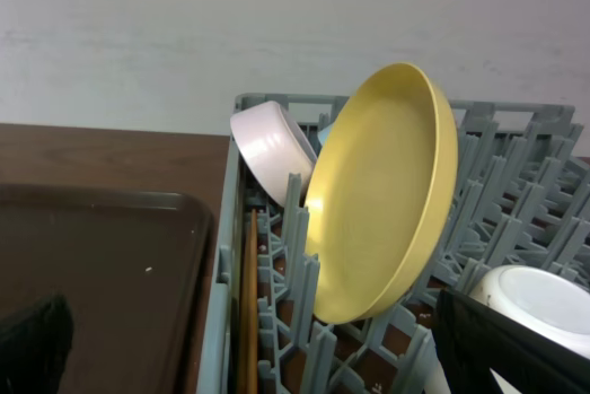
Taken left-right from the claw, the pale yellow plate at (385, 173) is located ten centimetres to the right.
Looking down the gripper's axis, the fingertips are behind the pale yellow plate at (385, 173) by eighteen centimetres.
